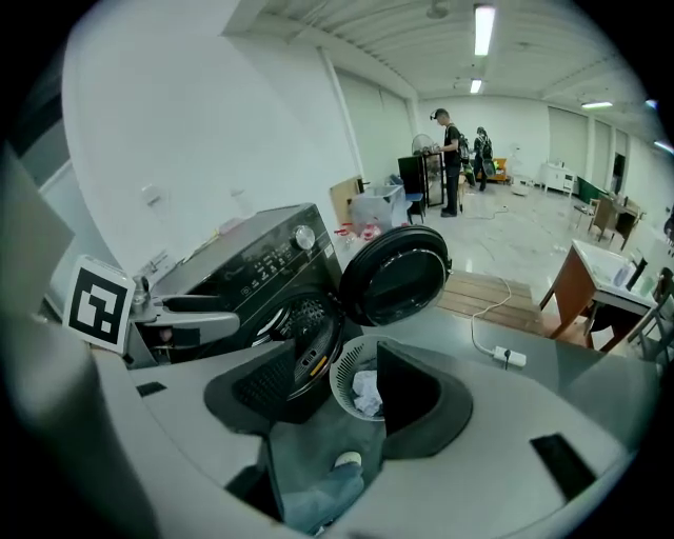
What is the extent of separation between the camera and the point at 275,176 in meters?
1.086

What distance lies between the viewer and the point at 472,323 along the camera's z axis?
76.0cm

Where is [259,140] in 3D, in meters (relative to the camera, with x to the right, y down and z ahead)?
(-0.559, -0.921, 0.910)

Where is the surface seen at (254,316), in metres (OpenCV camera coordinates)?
(-0.195, 0.118, 0.345)

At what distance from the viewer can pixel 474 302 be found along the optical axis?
0.942 metres

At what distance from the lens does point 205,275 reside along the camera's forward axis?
26.3cm

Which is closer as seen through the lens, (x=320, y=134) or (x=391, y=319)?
(x=391, y=319)

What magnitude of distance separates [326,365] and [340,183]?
65.37 inches

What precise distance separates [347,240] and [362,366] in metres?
0.917

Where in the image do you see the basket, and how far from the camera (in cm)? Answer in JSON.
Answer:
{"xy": [342, 384], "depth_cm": 63.0}

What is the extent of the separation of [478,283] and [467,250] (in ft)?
2.369

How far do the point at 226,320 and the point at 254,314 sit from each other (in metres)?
0.215

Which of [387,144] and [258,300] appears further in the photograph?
[387,144]

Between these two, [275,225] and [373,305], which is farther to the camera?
[373,305]

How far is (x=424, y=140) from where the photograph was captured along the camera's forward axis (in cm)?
248.9

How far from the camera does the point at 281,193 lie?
116.3cm

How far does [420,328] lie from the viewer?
0.867 m

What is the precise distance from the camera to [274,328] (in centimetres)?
89.5
